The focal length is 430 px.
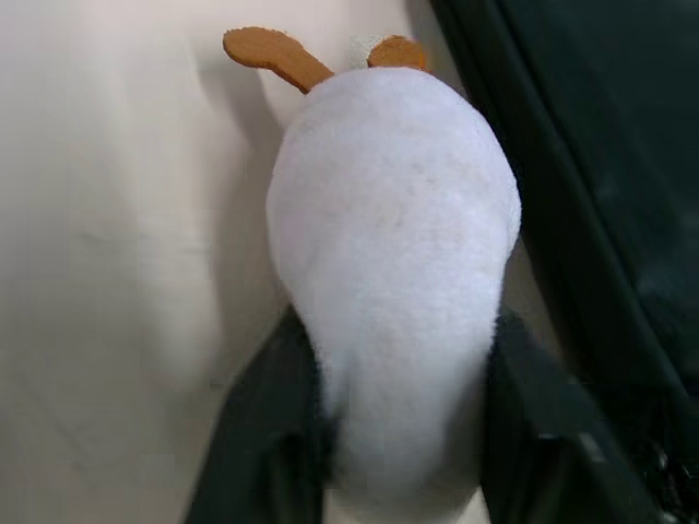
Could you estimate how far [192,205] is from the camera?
0.113m

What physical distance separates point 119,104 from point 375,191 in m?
0.089

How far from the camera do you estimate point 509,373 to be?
6.1 cm

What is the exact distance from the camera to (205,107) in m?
0.123

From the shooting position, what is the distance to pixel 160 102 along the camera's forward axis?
0.394 ft

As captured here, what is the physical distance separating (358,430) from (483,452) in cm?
2.2

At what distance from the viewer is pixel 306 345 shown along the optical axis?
0.225ft

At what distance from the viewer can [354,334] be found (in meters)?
0.064

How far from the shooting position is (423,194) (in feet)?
0.227

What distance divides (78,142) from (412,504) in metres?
0.115

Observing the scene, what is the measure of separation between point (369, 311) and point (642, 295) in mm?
78

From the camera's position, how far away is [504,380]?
6.3 centimetres

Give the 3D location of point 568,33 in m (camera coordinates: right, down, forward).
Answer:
(0.071, -0.074, 0.137)

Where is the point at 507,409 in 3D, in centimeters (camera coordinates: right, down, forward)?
(2.3, 2.1, 6.1)

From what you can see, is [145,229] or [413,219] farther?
[145,229]

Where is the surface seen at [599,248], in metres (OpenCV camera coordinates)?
(0.062, -0.003, 0.106)

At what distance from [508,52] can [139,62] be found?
109 millimetres

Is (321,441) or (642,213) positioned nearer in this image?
(321,441)

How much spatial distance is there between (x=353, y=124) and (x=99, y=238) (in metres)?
0.069

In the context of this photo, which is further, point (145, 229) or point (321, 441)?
point (145, 229)

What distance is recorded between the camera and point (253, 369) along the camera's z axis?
2.52 inches
